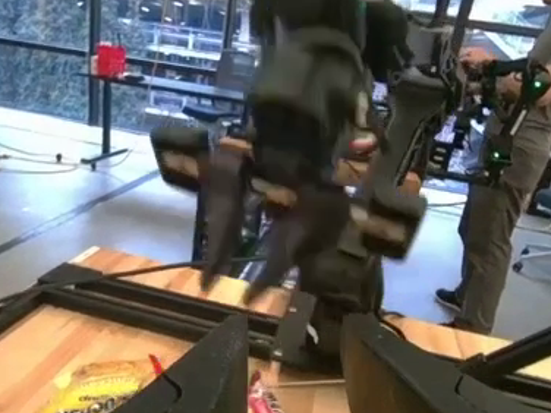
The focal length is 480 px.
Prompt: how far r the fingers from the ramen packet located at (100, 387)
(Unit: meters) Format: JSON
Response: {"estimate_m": 0.347}

